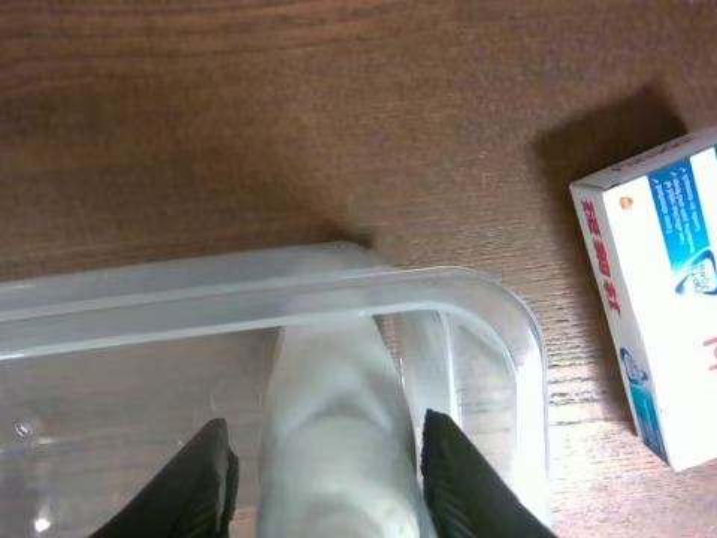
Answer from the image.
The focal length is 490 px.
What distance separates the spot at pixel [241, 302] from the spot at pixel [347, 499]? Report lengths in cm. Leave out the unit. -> 4.3
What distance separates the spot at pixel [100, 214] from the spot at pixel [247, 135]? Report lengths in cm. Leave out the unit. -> 6.2
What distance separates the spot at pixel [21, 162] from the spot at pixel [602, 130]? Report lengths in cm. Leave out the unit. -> 21.6
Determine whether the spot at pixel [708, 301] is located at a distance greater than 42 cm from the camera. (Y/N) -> N
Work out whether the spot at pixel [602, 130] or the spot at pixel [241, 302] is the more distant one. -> spot at pixel [602, 130]
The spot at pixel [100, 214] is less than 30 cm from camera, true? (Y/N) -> Y
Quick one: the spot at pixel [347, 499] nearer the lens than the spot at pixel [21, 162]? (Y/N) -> Y
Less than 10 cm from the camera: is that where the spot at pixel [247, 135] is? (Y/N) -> N
